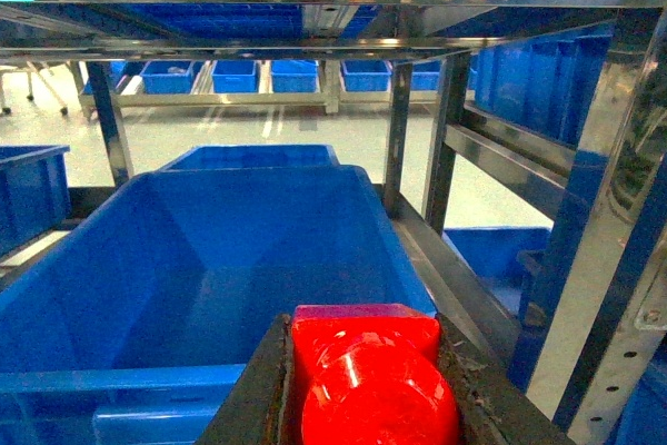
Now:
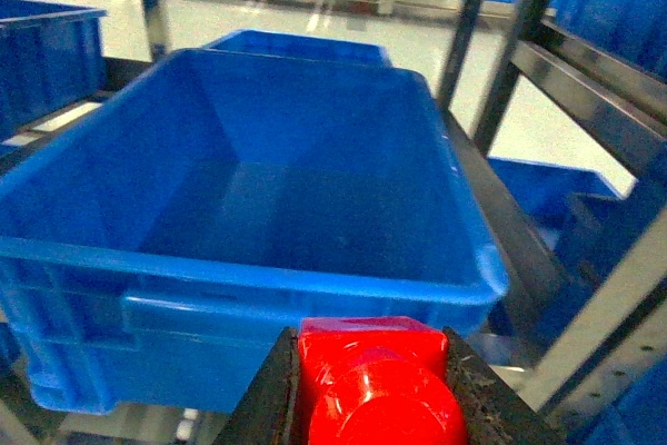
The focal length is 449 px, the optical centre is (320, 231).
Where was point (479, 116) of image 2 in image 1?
[428, 193]
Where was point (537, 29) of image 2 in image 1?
[460, 112]
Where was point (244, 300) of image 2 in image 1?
[210, 400]
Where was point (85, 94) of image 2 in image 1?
[51, 224]
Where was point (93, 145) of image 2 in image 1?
[60, 273]
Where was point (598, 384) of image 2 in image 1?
[582, 434]
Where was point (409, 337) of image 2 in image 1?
on the gripper
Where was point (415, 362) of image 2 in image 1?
on the gripper
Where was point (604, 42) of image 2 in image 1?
[517, 118]
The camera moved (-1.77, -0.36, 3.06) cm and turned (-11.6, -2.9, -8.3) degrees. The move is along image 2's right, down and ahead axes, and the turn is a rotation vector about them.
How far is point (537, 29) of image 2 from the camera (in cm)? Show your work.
Match in image 1: (460, 112)
Lens distortion: small
Without the rotation = (460, 112) rotated by (11.6, 2.9, 8.3) degrees = (521, 31)
Disparity in x = 521 - 537 = -16 px
Pixels from centre = 521 - 320 = 201 px
Depth = (focal length * move right - pixels from centre * move ahead) / disparity = (449 * (-1.77) - 201 * 3.06) / (-16) = (-794.73 - 615.06) / (-16) = -1409.79 / (-16) = 88.1 cm
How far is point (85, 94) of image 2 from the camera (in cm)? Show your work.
Match in image 1: (51, 224)
Lens distortion: small
Without the rotation = (51, 224) rotated by (11.6, 2.9, 8.3) degrees = (83, 96)
Disparity in x = 83 - 85 = -2 px, too small to triangulate
Depth ~ 97.8 cm
